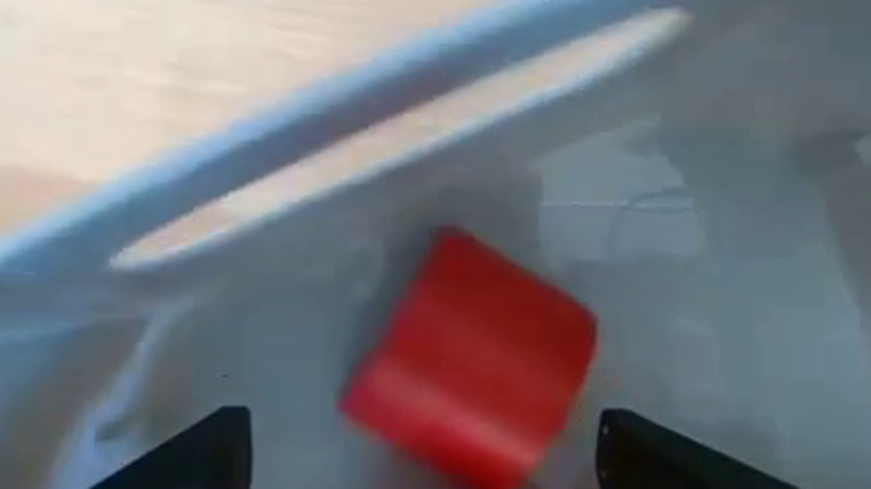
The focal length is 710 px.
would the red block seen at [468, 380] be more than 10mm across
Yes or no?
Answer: Yes
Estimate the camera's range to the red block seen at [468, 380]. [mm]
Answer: 114mm
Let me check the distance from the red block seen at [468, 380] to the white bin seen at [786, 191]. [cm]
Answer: 6.4cm
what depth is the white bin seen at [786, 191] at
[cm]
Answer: 12.0cm
